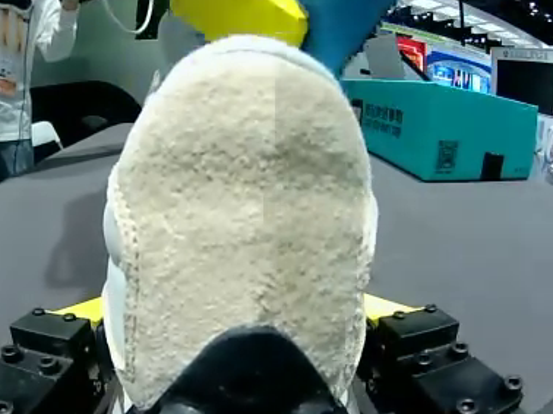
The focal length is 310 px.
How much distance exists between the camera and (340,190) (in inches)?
2.48

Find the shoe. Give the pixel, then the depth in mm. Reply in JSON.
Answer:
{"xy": [243, 212], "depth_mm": 58}

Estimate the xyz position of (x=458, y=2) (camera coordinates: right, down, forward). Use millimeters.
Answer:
(4663, -4708, 5320)

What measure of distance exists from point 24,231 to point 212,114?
0.863 feet

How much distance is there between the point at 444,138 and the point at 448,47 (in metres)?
7.713

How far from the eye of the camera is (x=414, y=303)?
0.566ft

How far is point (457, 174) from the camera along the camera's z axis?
41.7 centimetres

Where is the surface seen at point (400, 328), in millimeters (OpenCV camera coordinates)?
(35, 34, 77)

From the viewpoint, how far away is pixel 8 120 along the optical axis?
737mm

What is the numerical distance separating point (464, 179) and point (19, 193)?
62.9cm

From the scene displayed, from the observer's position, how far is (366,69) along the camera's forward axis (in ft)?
8.211

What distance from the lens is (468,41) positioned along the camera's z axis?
5.681 meters

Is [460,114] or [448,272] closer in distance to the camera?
[448,272]

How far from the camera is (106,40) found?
2.038 metres

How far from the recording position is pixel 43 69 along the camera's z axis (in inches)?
77.63

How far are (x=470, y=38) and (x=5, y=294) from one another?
8458mm

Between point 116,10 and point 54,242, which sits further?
point 116,10

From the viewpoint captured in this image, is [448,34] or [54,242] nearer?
[54,242]
